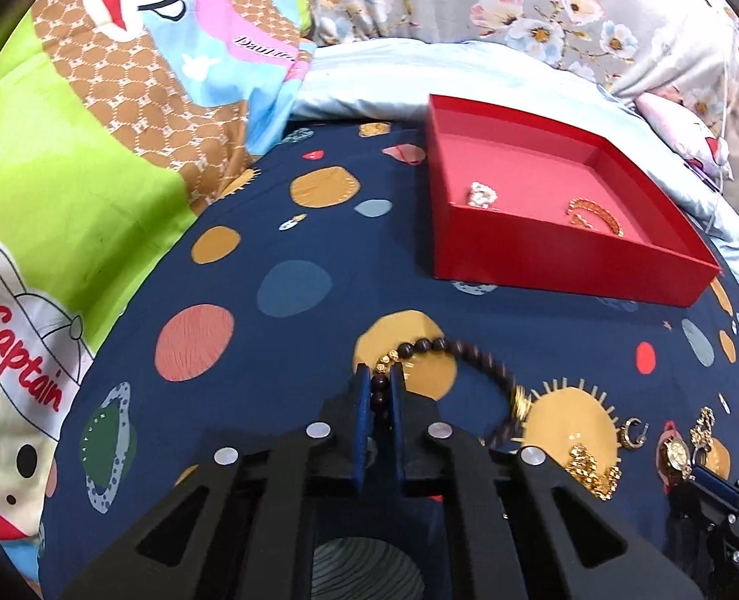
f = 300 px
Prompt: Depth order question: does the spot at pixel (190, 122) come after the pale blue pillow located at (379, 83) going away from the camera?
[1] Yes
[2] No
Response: 2

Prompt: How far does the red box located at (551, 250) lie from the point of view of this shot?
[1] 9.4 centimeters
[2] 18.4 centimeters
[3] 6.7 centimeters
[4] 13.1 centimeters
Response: 4

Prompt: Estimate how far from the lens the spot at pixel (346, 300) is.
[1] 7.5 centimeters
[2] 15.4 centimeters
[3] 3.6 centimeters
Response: 2

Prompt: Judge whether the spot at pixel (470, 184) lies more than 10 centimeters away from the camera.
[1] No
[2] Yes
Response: 2

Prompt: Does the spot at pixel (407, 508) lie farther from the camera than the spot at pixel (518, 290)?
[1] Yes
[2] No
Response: 2

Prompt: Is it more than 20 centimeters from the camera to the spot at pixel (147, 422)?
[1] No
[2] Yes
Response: 1

